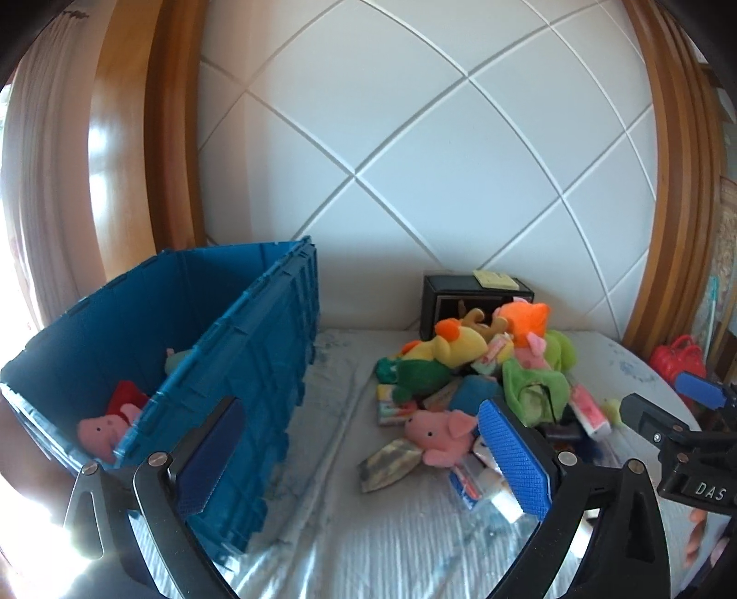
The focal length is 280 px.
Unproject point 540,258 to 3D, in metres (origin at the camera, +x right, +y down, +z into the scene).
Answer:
(0.535, -0.172, 0.728)

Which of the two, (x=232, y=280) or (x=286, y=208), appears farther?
(x=286, y=208)

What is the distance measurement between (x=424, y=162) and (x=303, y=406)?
2.135 feet

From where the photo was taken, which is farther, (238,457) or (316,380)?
(316,380)

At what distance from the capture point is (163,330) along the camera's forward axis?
574 millimetres

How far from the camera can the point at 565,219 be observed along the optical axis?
0.662 meters

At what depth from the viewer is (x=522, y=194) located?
0.651 m

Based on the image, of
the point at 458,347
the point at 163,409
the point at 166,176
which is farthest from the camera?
the point at 166,176

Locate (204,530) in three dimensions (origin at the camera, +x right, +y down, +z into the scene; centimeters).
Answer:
(-13.3, 18.0, 15.8)

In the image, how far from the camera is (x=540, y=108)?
51.7 cm

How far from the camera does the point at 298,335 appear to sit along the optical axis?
0.460 m

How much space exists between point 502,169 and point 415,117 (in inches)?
10.56

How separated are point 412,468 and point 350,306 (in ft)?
1.710

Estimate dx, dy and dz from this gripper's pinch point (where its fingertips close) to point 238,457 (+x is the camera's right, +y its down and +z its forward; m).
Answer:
(-0.124, 0.107, 0.108)

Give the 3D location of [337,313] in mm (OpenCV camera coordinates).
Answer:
(-77, -5, 855)

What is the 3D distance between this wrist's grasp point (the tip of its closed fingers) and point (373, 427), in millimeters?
428

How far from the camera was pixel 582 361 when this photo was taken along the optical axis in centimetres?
65.1

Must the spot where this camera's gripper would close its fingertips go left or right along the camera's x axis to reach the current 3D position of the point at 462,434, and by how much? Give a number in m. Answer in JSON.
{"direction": "right", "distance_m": 0.155}

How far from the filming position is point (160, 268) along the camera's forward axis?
567 mm

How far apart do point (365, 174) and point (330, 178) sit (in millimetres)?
89

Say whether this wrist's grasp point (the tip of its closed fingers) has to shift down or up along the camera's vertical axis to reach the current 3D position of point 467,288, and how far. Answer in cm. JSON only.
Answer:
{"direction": "up", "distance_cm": 9.8}

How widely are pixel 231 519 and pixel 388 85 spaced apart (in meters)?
0.882

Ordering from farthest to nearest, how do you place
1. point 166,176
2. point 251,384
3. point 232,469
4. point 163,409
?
point 166,176, point 251,384, point 232,469, point 163,409

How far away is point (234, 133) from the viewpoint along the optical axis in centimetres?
61.6

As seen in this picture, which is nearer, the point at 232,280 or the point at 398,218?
the point at 232,280

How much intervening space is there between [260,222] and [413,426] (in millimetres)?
655

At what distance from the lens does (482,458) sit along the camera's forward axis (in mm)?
374
